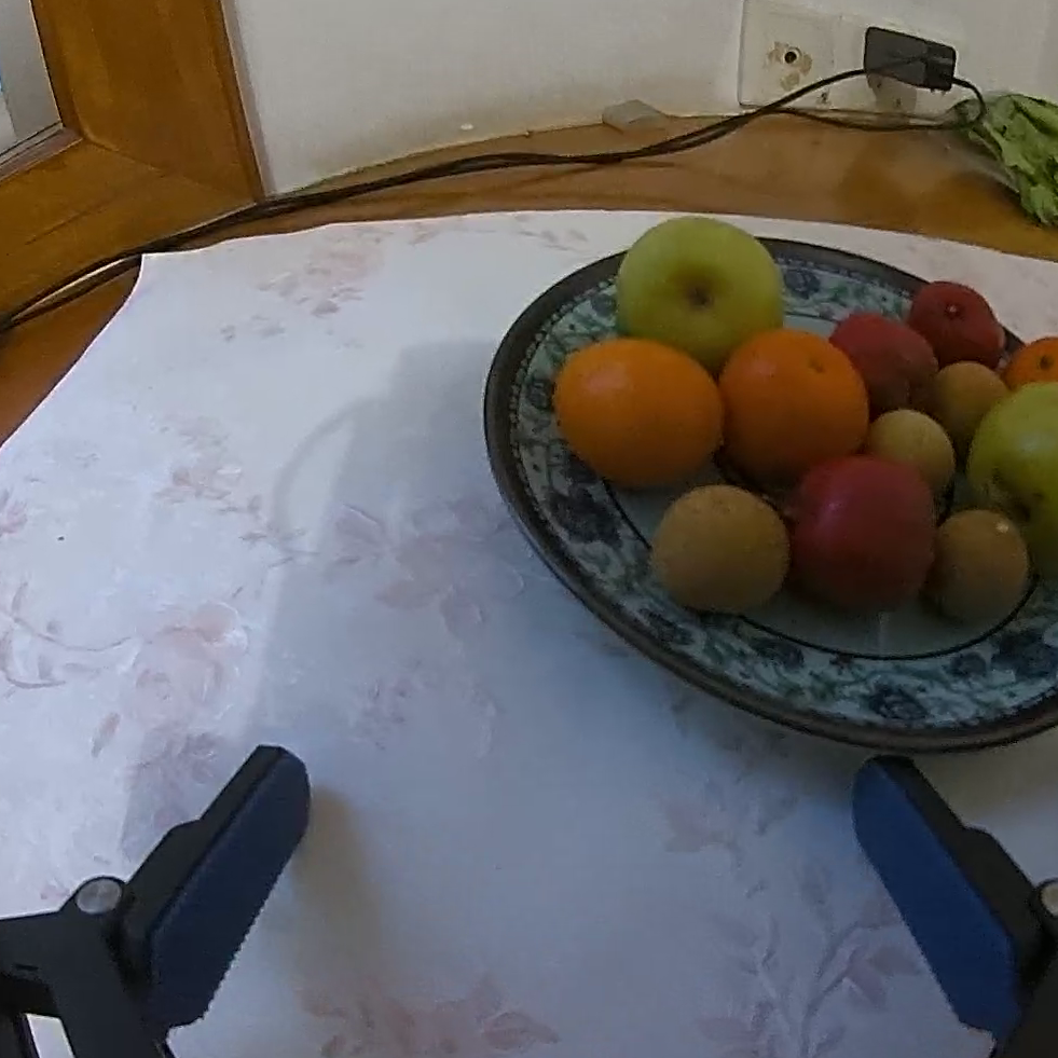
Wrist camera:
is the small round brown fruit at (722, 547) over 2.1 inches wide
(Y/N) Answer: N
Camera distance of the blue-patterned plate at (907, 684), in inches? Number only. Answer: 4.5
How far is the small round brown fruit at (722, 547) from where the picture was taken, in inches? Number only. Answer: 4.5
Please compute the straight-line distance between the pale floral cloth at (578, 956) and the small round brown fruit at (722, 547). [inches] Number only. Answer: 2.9
